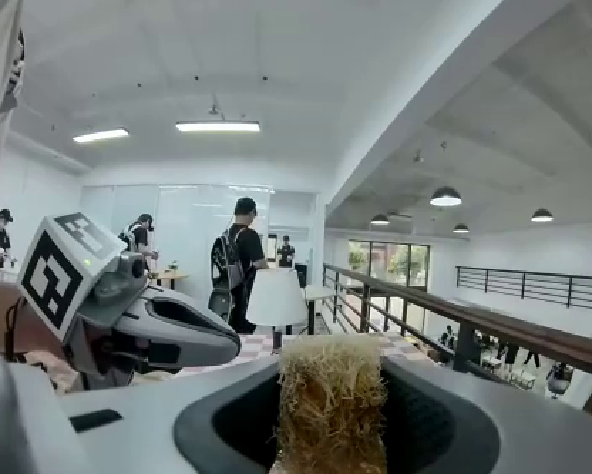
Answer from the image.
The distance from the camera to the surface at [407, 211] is 217.8 in.
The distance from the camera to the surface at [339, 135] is 127.6 in.
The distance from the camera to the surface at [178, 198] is 154.0 in.
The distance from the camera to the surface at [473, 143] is 114.4 in.
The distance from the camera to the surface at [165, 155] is 149.5 in.
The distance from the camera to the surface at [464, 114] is 93.7 in.
